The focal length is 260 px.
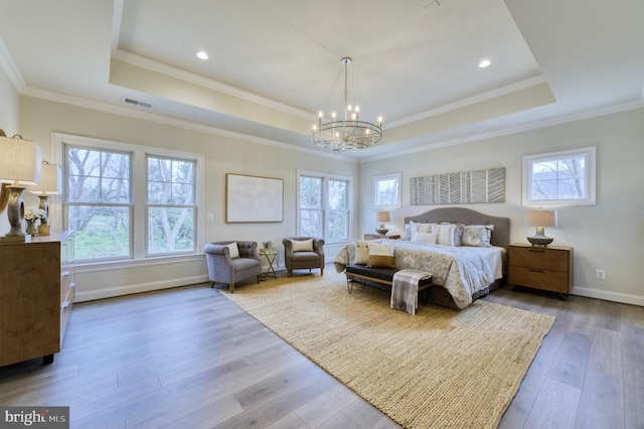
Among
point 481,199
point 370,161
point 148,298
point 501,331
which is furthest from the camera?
point 370,161

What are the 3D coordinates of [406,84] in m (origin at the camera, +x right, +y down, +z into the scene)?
(1.25, -1.93, 3.87)

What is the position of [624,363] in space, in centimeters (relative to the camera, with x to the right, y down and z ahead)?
(256, 125, 221)

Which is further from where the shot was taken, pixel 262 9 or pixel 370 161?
pixel 370 161

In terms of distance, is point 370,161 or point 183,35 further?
point 370,161

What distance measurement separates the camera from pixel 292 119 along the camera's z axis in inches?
191

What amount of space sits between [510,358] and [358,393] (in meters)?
1.47

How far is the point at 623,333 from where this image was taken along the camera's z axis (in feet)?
8.98

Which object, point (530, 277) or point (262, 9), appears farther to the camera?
point (530, 277)

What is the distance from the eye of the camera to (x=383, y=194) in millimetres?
6668

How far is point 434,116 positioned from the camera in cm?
484

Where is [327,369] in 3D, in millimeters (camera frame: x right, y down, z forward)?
(45, 1260, 2131)

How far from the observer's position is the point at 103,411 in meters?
1.67

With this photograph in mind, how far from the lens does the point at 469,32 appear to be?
2730mm

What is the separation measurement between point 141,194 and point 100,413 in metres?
3.25

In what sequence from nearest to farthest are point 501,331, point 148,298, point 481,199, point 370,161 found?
1. point 501,331
2. point 148,298
3. point 481,199
4. point 370,161

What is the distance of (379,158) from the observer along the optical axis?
22.1ft

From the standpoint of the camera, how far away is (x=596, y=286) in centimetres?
390

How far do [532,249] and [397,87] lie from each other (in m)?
3.24

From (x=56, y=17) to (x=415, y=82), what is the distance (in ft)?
12.8

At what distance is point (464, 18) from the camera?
253 cm

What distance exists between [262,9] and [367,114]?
293cm

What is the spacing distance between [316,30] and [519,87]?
3135mm
